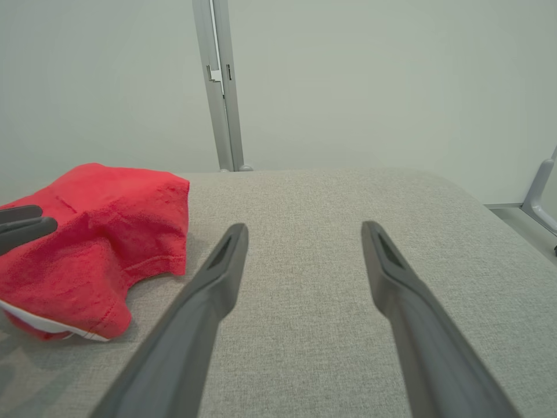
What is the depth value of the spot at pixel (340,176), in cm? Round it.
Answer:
44 centimetres
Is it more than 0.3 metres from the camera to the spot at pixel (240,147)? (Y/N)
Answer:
Y
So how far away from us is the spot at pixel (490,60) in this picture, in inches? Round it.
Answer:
25 inches
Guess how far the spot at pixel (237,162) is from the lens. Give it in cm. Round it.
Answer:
78 centimetres
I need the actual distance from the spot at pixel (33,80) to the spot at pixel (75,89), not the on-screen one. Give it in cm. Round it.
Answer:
9 centimetres
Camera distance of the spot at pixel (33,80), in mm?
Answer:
662 millimetres
